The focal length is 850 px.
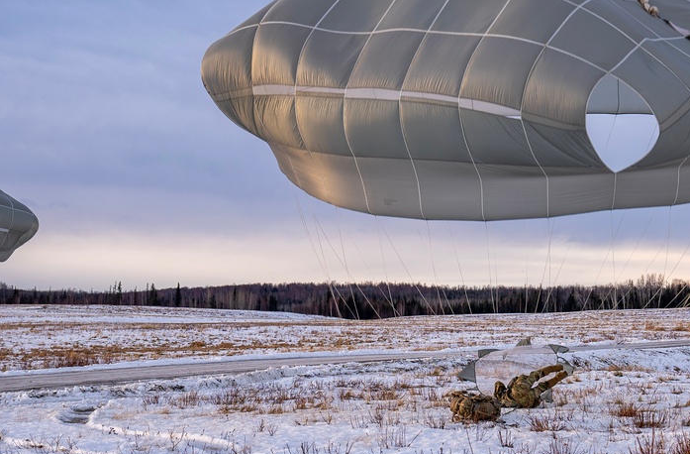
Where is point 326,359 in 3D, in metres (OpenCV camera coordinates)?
(-0.63, 4.49, 29.15)

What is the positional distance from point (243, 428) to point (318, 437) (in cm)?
159

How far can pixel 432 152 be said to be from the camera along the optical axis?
16.4 m

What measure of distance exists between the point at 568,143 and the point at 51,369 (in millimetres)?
18313

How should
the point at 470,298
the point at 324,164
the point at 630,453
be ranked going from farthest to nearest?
1. the point at 470,298
2. the point at 324,164
3. the point at 630,453

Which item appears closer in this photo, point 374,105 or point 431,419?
point 431,419

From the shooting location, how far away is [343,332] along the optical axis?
53.3 m

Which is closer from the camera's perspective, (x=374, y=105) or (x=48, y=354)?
(x=374, y=105)

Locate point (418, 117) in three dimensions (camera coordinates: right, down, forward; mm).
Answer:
(1393, -2081, 16022)

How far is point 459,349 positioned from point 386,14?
19.0 metres

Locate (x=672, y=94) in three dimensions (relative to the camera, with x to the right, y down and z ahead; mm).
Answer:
(5762, -2323, 14538)

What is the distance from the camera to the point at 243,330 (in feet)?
184

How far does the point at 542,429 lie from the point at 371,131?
7225mm

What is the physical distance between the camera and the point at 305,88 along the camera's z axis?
17.6 metres

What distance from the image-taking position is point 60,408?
671 inches

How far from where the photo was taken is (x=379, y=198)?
18135 millimetres

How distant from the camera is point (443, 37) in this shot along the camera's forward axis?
16.2 m

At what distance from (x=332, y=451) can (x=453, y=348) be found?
24.9 m

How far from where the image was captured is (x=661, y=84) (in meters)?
14.6

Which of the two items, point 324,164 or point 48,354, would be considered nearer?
point 324,164

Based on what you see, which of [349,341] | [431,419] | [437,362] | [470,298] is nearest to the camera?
[431,419]

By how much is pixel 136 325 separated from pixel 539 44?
54827mm

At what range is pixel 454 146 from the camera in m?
16.0
